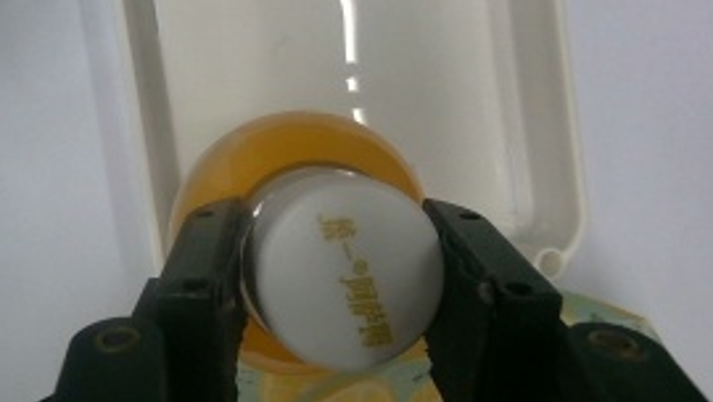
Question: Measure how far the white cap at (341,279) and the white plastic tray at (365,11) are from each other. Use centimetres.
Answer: 23.2 centimetres.

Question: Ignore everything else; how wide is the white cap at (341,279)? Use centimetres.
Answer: 3.1 centimetres.

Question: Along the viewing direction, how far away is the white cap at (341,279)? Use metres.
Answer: 0.089 metres.

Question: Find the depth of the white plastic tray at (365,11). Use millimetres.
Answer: 288 millimetres.

